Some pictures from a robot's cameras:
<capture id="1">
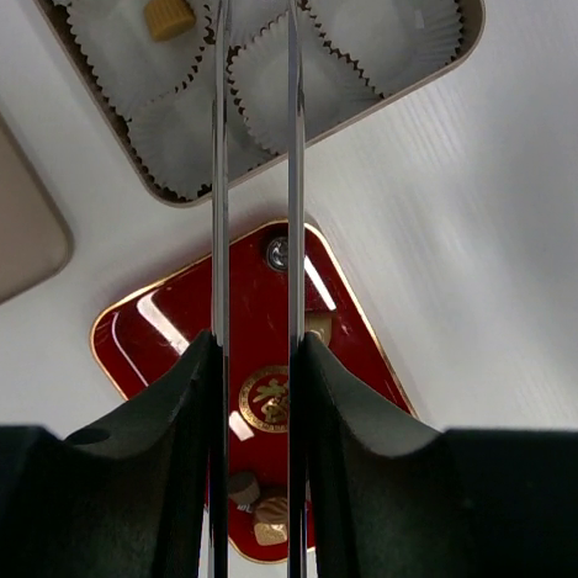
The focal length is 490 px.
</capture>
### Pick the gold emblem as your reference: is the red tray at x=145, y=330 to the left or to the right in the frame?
left

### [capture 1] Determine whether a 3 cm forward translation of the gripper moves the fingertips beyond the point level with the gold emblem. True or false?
false

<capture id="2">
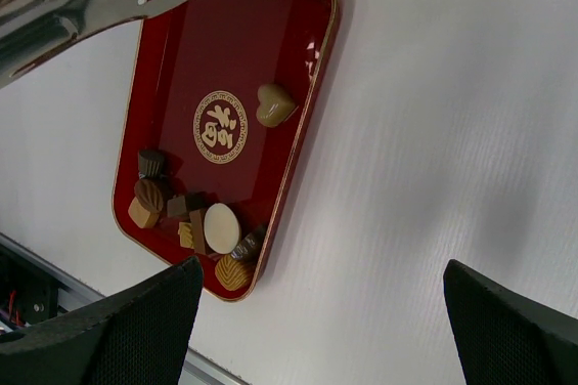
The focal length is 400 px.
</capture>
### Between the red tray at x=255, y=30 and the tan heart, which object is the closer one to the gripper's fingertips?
the tan heart

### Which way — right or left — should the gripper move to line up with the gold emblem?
left

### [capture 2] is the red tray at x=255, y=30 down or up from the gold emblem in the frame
up

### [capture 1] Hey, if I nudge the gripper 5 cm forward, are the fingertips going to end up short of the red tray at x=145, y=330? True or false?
true

